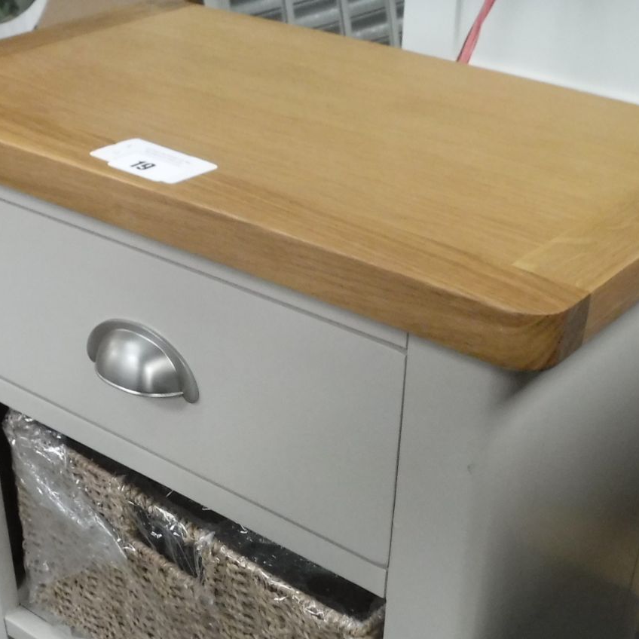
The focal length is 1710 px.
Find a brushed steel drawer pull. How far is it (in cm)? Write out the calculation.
Location: (139, 362)
Endpoints: (90, 334), (196, 393)
Size in pixels = sqrt((196 - 90)**2 + (393 - 334)**2) = 121 px
Real size ~ 8.0 cm
Distance from the camera = focal length * real size / size in pixels = 1710 * 8.0 / 121 = 113.1 cm
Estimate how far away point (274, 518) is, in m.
1.134
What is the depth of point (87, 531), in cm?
132.1
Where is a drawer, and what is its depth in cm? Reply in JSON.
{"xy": [232, 346], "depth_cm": 108.4}
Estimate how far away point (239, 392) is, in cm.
110.0
